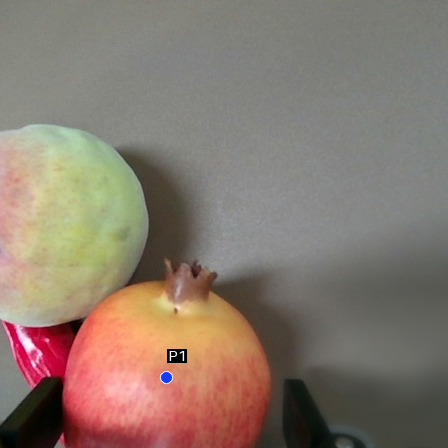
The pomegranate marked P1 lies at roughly 11.6 centimeters from the camera.
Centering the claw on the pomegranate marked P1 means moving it 0.1 centimeters to the left and 2.6 centimeters up.
